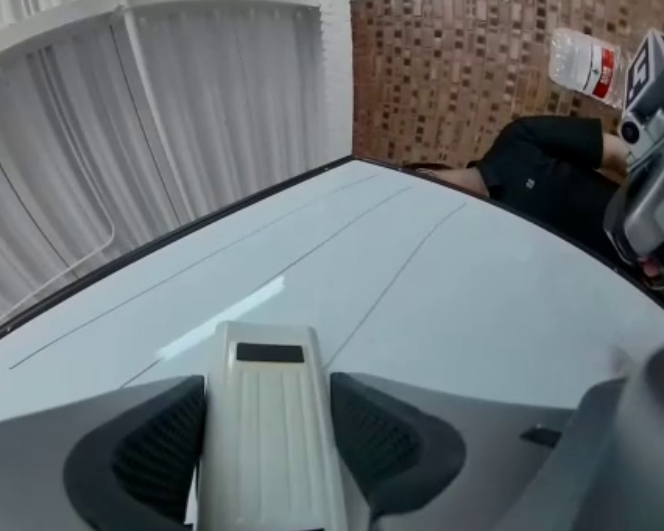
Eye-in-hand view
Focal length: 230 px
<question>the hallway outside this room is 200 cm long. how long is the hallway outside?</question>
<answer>200 cm</answer>
<question>Determine the distance from the eraser near (271, 407) to the surface at (357, 106). Use mm. Return JSON.</question>
<answer>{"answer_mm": 2002}</answer>
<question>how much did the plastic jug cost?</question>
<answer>can't tell from the photo</answer>
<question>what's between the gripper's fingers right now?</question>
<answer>a pale, ridged whiteboard eraser</answer>
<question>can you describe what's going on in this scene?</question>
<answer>a gripper is holding a pale ridged block over a white board that has a few thin dark lines drawn on it. a person in a dark shirt is at the far edge near another device, with a clear plastic jug close by. there are white curtains on one side and a brown tiled-looking surface on the other.</answer>
<question>Would you say the eraser near (271, 407) sits under 200 mm away from the camera? Return JSON.</question>
<answer>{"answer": true}</answer>
